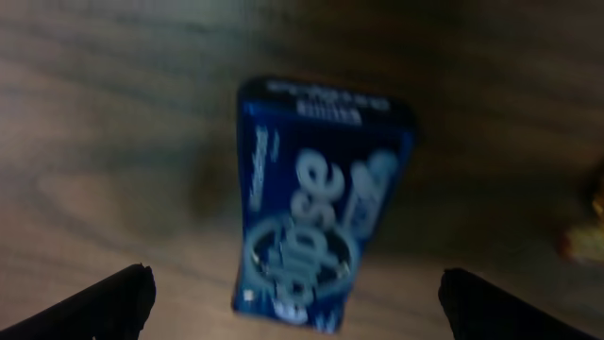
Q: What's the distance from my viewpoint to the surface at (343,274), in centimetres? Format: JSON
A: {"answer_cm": 9}
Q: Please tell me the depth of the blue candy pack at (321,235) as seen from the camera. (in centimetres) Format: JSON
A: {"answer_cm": 9}
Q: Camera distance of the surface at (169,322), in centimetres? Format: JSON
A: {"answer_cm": 15}
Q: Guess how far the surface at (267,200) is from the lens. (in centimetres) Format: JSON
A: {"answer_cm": 8}
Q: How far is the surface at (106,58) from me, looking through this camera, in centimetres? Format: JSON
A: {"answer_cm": 8}
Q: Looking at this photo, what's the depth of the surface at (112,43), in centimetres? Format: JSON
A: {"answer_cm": 8}
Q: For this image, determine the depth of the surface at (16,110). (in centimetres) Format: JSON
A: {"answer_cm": 9}
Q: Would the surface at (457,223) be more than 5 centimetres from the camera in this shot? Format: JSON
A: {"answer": true}
